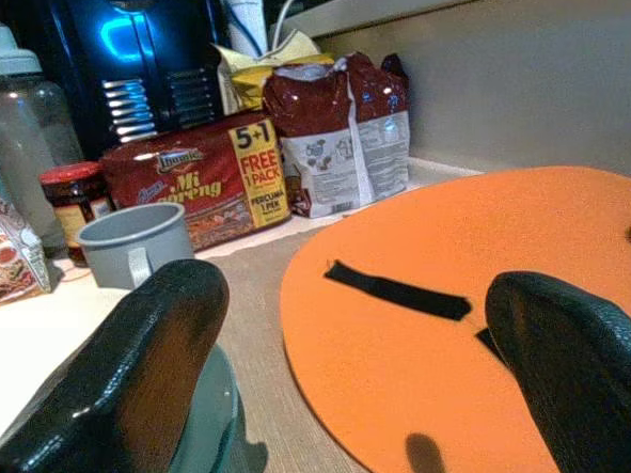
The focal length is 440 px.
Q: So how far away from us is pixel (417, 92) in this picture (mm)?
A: 524 mm.
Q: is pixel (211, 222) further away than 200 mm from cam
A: Yes
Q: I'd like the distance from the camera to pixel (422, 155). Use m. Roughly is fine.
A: About 0.55 m from the camera.
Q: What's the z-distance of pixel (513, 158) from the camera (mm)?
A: Approximately 428 mm.
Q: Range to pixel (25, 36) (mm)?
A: Estimated at 532 mm.
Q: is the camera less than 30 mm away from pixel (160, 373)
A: No
